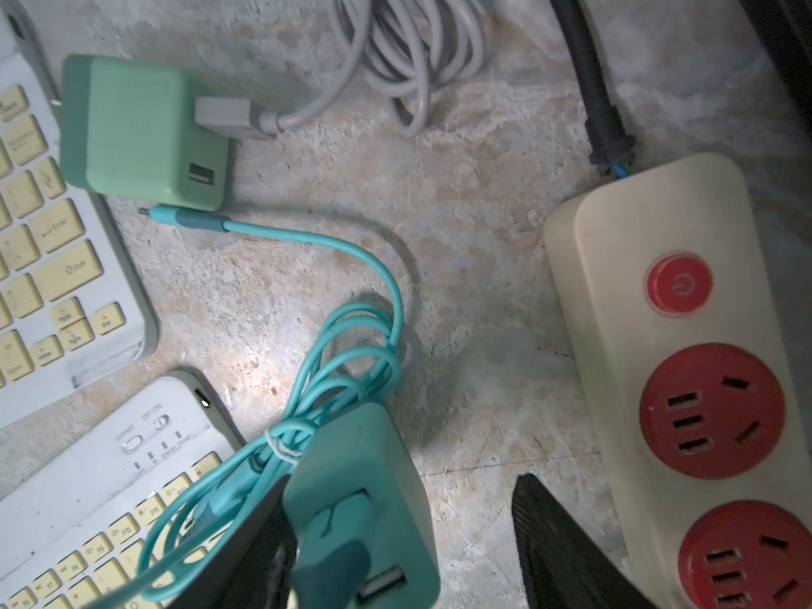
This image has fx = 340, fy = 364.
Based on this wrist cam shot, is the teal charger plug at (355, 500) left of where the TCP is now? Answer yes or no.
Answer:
Yes
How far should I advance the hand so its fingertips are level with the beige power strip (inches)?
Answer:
1.2 inches
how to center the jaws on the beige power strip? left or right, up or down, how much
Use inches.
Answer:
2.8 inches right, 2.3 inches up
